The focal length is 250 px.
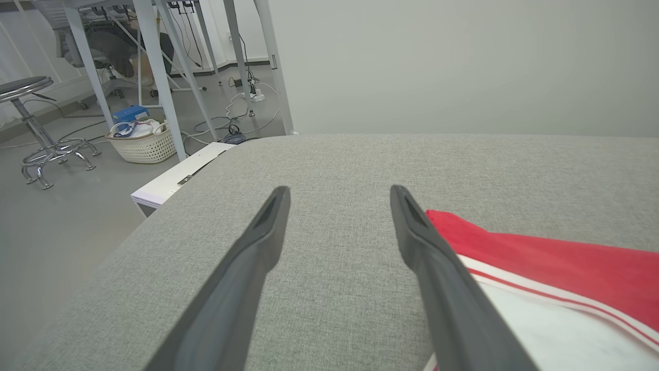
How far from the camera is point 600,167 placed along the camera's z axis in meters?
0.29

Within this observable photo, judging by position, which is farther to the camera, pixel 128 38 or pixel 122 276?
pixel 128 38

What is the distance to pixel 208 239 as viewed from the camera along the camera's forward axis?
0.891ft

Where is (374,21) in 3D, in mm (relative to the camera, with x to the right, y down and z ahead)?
(99, -343, 545)

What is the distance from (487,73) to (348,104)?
12.91 inches

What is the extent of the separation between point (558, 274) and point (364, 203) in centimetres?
17.0

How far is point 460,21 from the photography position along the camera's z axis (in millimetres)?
506

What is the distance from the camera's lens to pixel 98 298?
23.1 centimetres

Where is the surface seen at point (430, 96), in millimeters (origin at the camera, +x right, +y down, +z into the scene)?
(247, -199, 609)

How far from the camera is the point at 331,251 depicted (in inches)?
9.27

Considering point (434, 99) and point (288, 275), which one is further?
point (434, 99)

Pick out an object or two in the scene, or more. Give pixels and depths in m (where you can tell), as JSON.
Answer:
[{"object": "white power strip", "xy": [256, 98]}, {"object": "plain pale partition wall", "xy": [463, 62], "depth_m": 0.549}]

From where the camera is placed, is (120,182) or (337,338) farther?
(120,182)

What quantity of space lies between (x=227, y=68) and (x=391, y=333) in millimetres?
3319

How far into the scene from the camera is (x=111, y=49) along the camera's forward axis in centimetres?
192.5

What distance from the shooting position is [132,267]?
257 millimetres

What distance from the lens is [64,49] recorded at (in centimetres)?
191.5

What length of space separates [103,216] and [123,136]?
17.75 inches
